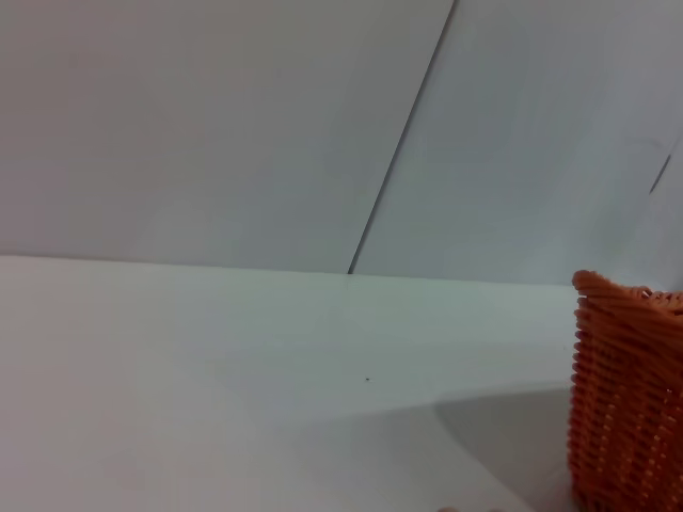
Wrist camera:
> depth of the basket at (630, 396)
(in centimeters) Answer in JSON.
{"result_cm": 29.2}
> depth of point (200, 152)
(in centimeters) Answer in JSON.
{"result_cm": 43.8}
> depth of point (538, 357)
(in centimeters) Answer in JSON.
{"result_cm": 54.5}
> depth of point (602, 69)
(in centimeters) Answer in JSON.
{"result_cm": 59.1}
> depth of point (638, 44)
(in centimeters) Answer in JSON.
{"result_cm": 59.7}
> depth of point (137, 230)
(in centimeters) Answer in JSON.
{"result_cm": 44.8}
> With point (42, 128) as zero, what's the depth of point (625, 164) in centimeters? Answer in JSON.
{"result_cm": 30.3}
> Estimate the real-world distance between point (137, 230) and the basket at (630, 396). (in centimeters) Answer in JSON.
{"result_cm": 31.9}
